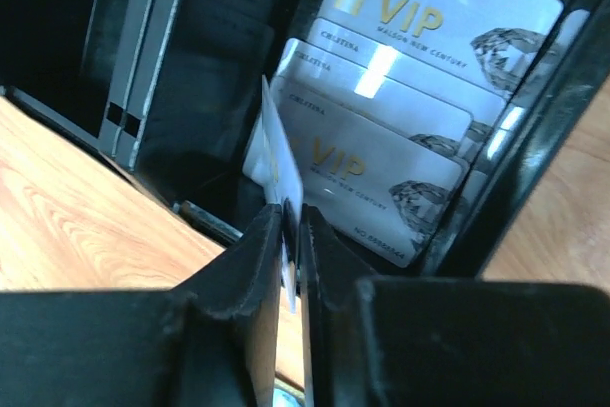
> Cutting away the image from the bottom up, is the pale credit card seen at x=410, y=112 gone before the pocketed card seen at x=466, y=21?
yes
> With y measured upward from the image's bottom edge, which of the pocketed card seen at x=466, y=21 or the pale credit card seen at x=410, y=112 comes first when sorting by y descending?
the pocketed card
